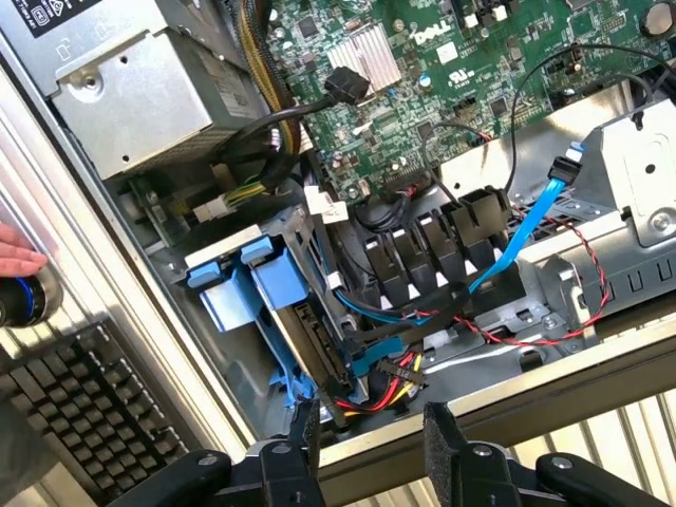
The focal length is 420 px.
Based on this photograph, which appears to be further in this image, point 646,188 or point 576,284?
point 646,188

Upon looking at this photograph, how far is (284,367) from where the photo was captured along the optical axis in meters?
0.264

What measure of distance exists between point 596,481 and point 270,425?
209 mm

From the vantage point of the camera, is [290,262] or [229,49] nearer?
[290,262]

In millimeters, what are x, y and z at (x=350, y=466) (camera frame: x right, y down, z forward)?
(7, 121, 239)

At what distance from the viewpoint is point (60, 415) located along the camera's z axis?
1.310ft

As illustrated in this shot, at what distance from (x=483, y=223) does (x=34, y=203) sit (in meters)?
0.388

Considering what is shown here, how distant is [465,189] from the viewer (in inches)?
14.01

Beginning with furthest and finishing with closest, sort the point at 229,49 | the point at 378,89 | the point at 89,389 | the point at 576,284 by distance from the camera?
the point at 89,389, the point at 378,89, the point at 229,49, the point at 576,284

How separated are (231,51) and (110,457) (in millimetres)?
398

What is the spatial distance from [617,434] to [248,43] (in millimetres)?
503

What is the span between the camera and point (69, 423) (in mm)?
402

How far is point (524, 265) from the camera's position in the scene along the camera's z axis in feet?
0.905

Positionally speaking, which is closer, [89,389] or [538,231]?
[538,231]

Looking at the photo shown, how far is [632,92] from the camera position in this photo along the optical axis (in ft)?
1.090

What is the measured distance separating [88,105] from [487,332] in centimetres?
26.9

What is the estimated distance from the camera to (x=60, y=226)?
381 millimetres

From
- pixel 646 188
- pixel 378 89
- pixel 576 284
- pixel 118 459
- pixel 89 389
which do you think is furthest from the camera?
pixel 118 459

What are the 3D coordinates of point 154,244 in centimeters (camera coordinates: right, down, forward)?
(-9.9, -0.8, 22.4)

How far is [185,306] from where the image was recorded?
0.229m

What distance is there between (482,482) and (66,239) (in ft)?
1.369

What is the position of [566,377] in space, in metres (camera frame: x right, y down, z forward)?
(0.123, 0.064, 0.220)

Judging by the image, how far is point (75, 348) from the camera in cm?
37.6
